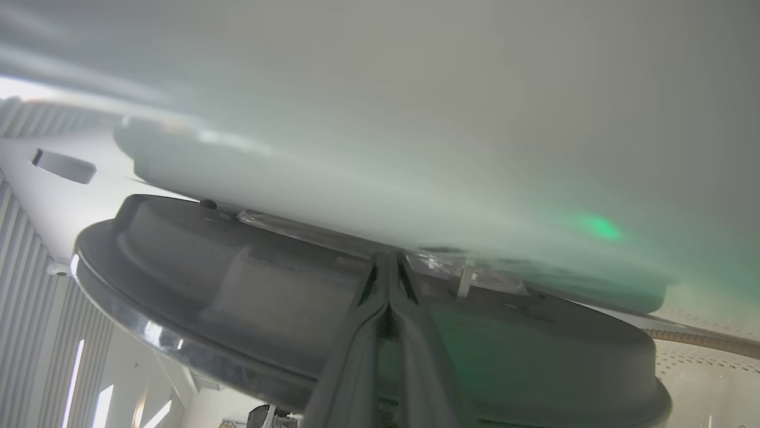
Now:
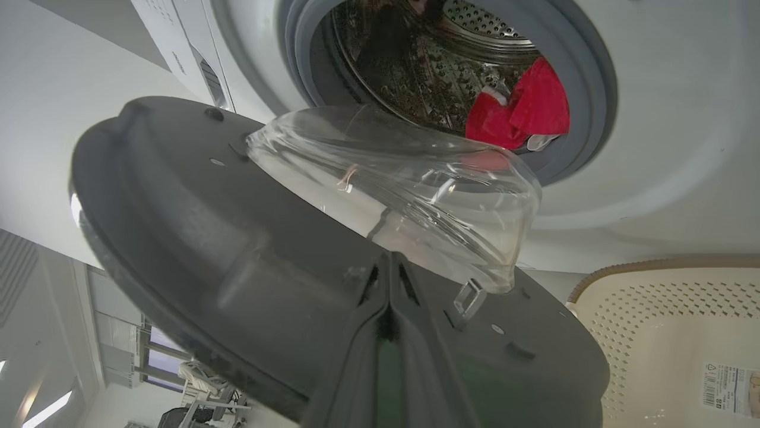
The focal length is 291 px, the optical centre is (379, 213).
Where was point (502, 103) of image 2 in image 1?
hidden
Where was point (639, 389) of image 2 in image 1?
out of view
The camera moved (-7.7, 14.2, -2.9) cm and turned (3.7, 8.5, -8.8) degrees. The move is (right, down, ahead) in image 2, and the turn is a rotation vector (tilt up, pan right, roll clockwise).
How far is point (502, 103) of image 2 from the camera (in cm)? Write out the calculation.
In image 1: hidden, so can't triangulate
Estimated depth: about 42.5 cm
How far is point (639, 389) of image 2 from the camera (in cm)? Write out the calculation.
In image 1: out of view, so can't triangulate
Estimated depth: about 41.0 cm
